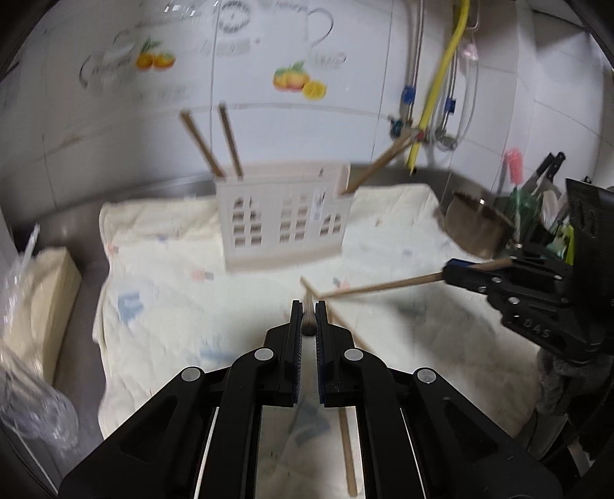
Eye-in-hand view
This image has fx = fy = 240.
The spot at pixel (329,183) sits 29.8 centimetres from the camera.
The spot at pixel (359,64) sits 34.0 centimetres from the camera.
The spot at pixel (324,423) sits 17.8 centimetres from the camera.
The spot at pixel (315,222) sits 33.0 centimetres from the camera.
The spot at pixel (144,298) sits 25.8 centimetres from the camera.
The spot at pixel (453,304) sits 31.3 centimetres from the camera.
